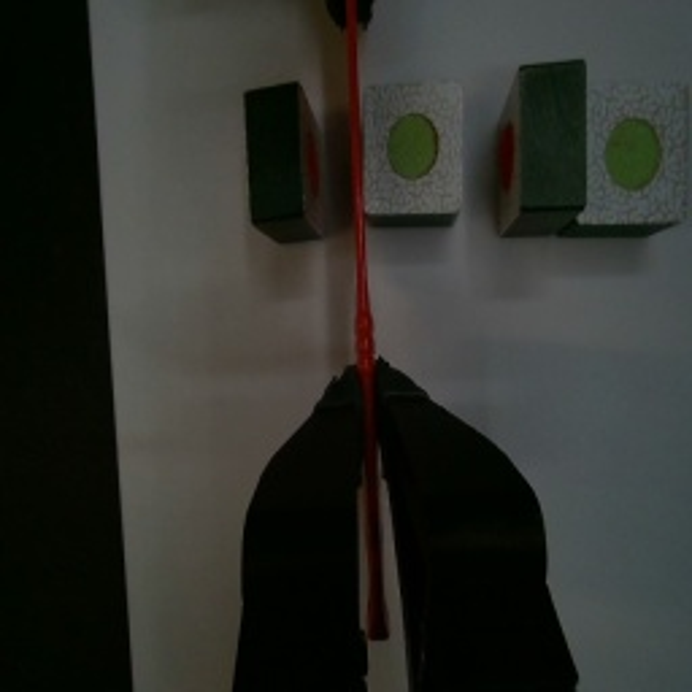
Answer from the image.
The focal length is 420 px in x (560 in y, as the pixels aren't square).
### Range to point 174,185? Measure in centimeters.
About 19.4 cm

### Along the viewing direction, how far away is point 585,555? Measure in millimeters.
About 171 mm

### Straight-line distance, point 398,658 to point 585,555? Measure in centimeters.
About 8.4 cm

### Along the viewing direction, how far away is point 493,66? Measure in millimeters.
About 172 mm

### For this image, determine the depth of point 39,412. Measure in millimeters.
About 207 mm

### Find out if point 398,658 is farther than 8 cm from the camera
Yep

